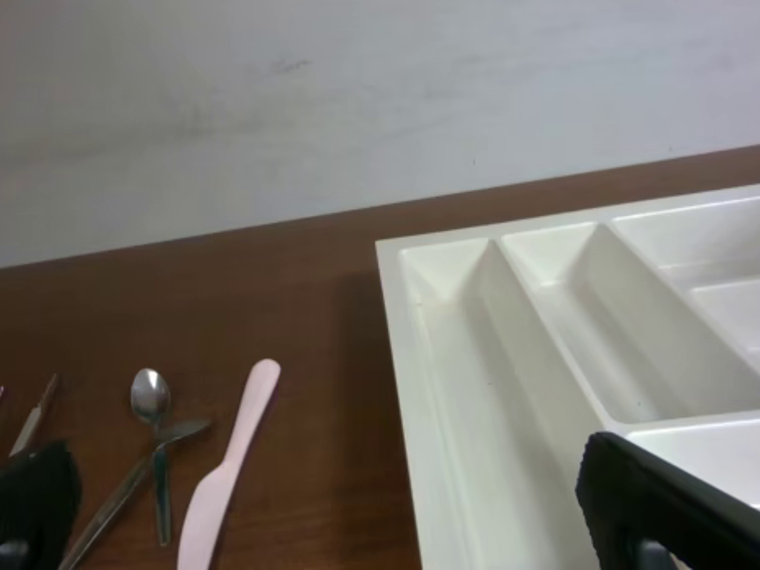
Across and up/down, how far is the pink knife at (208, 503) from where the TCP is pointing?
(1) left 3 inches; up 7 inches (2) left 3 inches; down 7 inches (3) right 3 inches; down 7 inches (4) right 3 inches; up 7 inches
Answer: 2
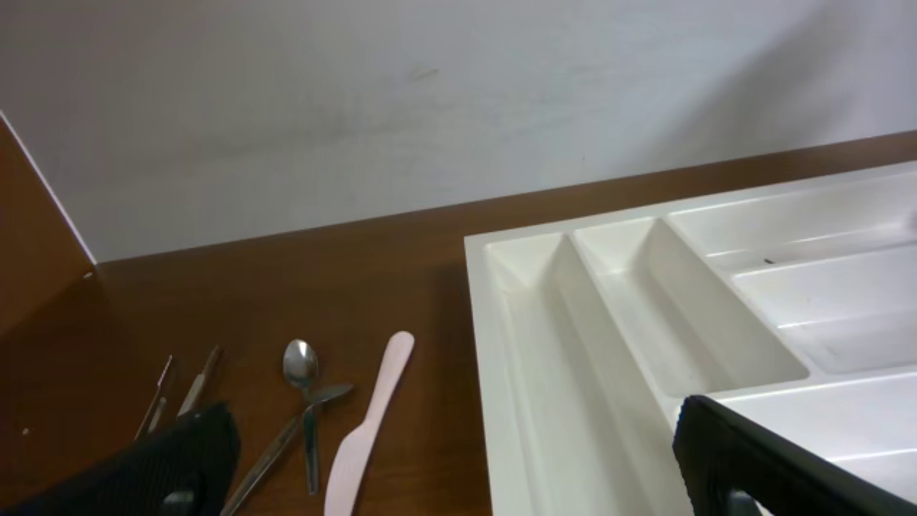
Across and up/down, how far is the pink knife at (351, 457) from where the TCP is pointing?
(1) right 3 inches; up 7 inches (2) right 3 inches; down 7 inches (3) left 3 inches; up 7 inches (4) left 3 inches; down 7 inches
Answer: 4
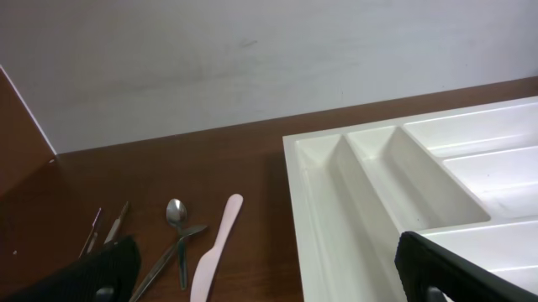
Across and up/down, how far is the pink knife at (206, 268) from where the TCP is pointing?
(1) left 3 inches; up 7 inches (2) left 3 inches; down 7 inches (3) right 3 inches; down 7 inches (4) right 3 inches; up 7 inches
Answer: 2
